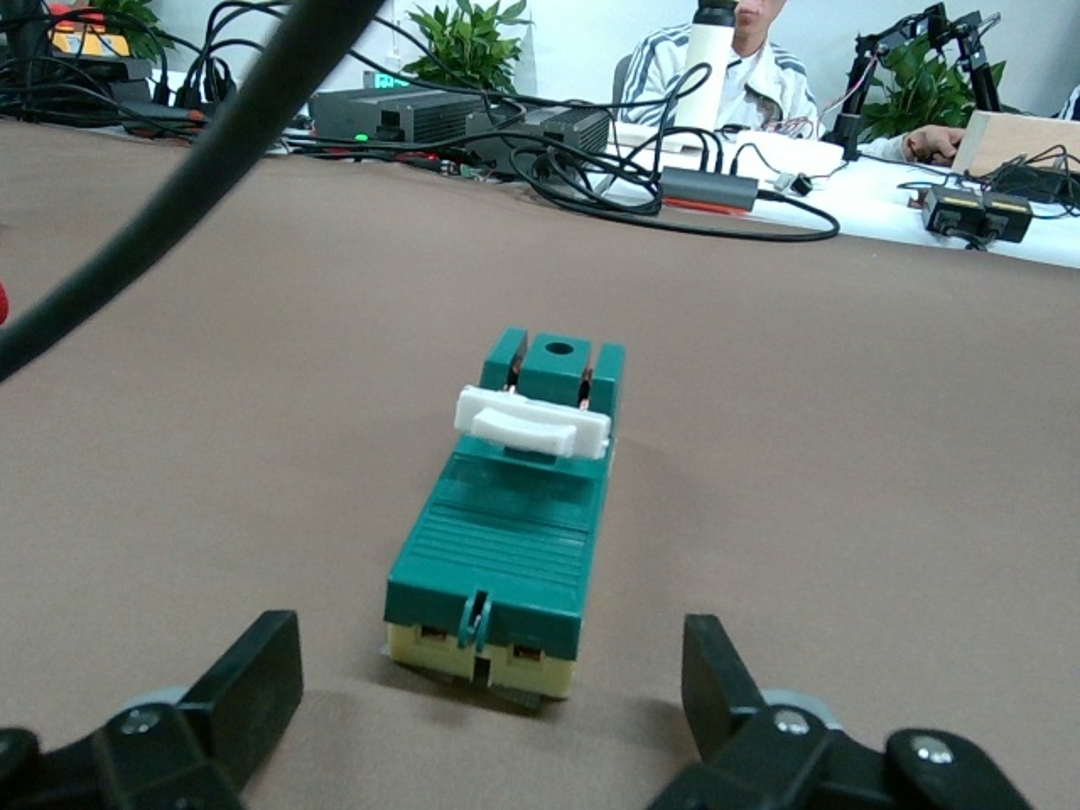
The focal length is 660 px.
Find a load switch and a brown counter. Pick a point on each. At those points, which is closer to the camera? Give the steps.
Load switch: at (510, 513), depth ≈ 16.3 cm
Brown counter: at (876, 439), depth ≈ 26.9 cm
Depths: 16.3 < 26.9
Closer: load switch
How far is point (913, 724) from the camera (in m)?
0.15
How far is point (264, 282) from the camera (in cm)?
36.1
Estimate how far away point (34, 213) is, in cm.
43.2
